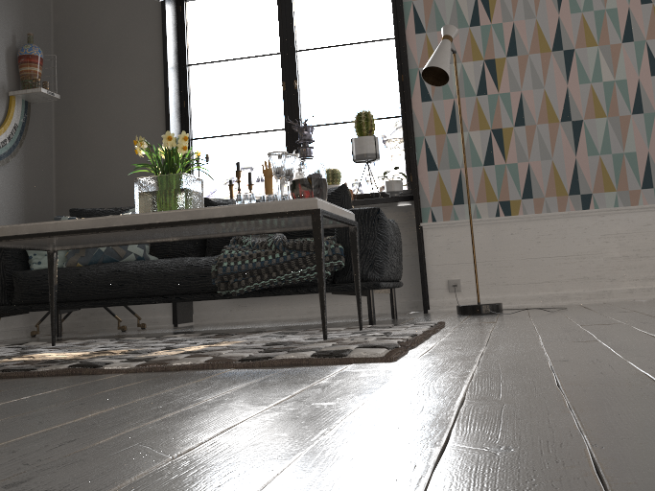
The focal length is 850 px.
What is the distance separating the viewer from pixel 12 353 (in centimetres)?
345

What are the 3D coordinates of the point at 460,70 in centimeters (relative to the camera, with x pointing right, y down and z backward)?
(92, -121, -580)

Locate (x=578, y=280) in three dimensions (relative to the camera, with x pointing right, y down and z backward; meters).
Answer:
(1.62, 0.22, -5.59)

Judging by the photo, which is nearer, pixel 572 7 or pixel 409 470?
pixel 409 470

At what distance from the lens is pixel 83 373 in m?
2.37

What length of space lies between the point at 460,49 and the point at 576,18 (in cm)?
79

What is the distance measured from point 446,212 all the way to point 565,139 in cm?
92

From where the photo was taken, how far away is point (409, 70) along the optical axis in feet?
19.3

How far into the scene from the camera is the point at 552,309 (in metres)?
4.97

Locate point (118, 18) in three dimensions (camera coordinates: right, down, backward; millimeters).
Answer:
(-1618, -1747, -6370)

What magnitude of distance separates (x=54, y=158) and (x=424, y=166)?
2834 mm

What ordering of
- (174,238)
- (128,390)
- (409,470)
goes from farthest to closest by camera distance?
(174,238) > (128,390) > (409,470)

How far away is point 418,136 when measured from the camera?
5848 millimetres

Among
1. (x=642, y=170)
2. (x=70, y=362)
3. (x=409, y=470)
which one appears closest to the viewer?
(x=409, y=470)

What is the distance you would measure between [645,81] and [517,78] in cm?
82

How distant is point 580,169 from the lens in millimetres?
5616

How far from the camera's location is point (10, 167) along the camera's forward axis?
5854 millimetres

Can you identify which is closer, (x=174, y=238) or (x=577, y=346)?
(x=577, y=346)

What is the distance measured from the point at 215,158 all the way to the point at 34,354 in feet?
119

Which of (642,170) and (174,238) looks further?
(642,170)

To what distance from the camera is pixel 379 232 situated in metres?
4.25

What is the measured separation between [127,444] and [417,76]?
5.00 meters

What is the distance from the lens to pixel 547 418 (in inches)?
46.6
